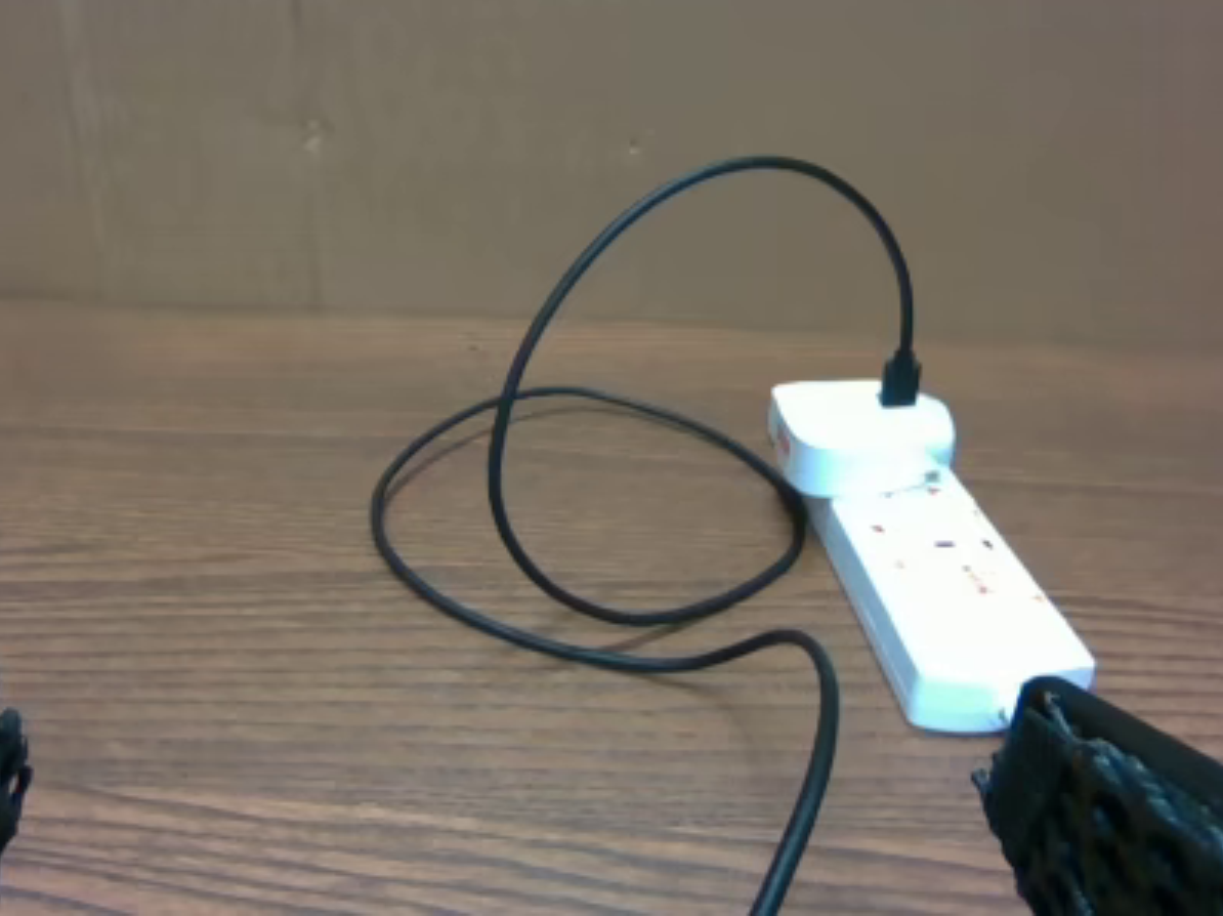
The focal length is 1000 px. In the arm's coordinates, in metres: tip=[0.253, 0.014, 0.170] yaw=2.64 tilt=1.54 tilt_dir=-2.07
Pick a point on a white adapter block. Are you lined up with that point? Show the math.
White adapter block: at (855, 444)
Where the gripper would land if lowered straight down: below the picture
Error right in the picture ≈ 0.132 m
Error up in the picture ≈ 0.272 m
Picture right, in the arm's axes = (cos(yaw), sin(yaw)) = (cos(2.64), sin(2.64)) = (-0.877, 0.481)
Picture up, in the arm's axes = (-sin(yaw), cos(yaw)) = (-0.481, -0.877)
Move = error right · picture right + error up · picture up = 0.132 · (-0.877, 0.481) + 0.272 · (-0.481, -0.877) = (-0.247, -0.175) m
Goal = tip + move = (0.253, 0.014) + (-0.247, -0.175) = (0.006, -0.161) m
Distance to move = √((-0.247)² + (-0.175)²) = 0.303 m
Lined up (within 0.02 m)? 0.303 ≥ 0.02, so no
